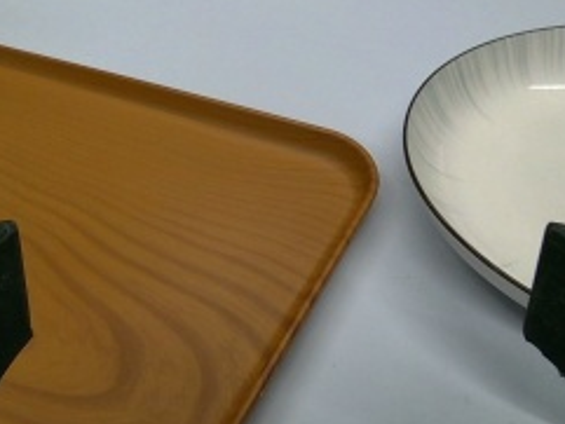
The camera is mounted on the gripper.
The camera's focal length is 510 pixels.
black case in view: NO
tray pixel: (26,172)
